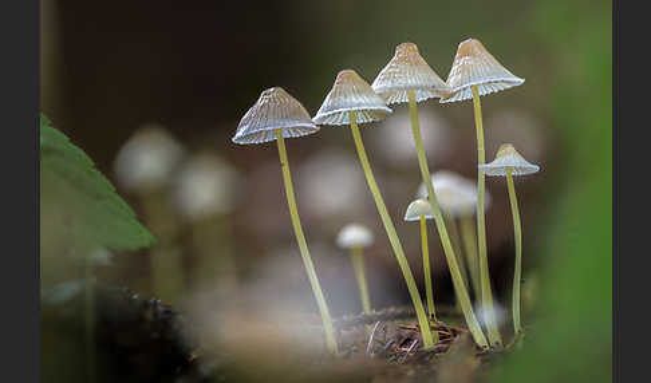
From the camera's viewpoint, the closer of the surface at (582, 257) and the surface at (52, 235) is the surface at (582, 257).
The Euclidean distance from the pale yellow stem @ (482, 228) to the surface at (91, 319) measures 9.8 cm.
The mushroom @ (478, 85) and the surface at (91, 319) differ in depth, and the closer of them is the surface at (91, 319).
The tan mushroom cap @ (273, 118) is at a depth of 23.0 cm.
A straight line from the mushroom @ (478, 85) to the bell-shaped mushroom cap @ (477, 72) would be 1.3 cm long.
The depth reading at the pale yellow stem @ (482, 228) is 23.1 cm.
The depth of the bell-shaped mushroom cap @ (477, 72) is 22.7 cm.
